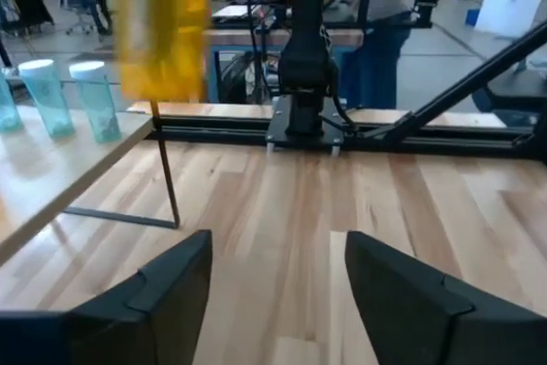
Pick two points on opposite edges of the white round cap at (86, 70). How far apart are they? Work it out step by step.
Actual size ≈ 2.6 cm
Edges: (69, 70), (104, 70)
Size in the image = 104 - 69 = 35 px
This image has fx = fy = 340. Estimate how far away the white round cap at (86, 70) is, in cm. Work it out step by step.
Distance from the camera = focal length * actual size / size in the image = 340 * 2.6 / 35 = 25.3 cm
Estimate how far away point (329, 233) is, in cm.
39.8
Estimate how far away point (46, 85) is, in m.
0.286
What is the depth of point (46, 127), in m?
0.304
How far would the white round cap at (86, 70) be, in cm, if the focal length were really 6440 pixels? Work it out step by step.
Distance from the camera = focal length * actual size / size in the image = 6440 * 2.6 / 35 = 478.4 cm
